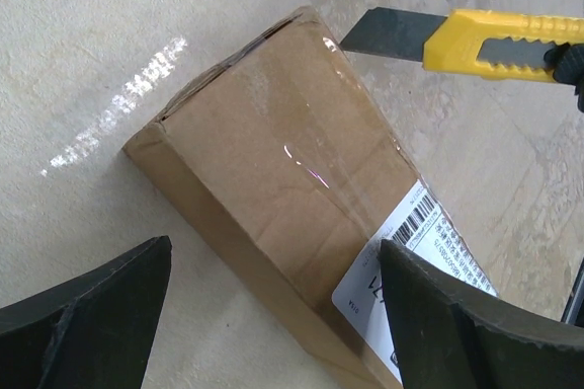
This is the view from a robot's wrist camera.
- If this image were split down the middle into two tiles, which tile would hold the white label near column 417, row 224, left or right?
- right
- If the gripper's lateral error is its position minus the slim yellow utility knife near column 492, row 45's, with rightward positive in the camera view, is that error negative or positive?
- negative
